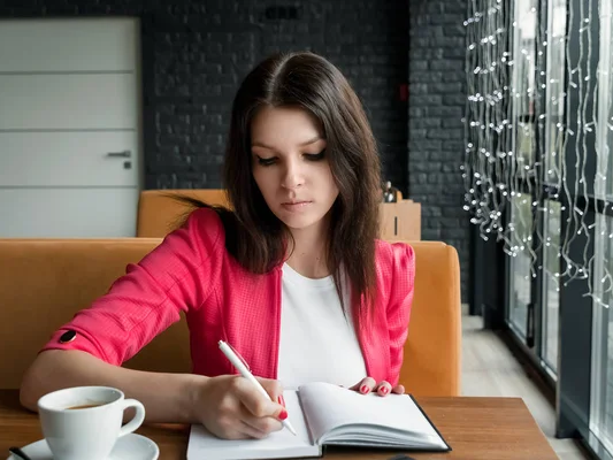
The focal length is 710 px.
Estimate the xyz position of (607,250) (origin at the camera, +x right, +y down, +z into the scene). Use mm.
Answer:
(986, 66, 2320)

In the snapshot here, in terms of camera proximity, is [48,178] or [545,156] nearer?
[545,156]

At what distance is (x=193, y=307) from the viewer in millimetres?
1147

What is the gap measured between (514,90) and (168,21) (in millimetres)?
2564

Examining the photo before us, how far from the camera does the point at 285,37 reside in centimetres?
502

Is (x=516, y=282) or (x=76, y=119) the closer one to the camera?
(x=516, y=282)

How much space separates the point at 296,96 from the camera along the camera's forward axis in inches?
42.1

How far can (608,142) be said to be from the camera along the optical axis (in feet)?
7.54

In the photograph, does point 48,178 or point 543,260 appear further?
point 48,178

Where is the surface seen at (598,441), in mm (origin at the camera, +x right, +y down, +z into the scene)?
(981, 709, 2381)

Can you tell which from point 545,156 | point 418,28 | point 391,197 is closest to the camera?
point 545,156

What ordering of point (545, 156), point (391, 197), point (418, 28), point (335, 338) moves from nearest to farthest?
point (335, 338) → point (545, 156) → point (391, 197) → point (418, 28)

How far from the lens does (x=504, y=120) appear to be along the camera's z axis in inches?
146

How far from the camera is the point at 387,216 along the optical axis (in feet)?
11.4

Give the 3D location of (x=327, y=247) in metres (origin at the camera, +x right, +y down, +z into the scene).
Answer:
(0.04, 0.03, 1.22)

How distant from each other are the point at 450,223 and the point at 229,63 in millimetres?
1911

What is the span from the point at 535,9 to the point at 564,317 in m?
1.46

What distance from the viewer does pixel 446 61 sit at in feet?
15.6

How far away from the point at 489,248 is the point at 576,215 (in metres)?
1.96

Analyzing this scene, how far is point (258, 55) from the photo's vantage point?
198 inches

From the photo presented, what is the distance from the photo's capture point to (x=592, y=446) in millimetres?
2354

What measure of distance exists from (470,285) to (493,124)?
1.17m

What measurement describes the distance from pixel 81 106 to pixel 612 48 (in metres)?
3.83
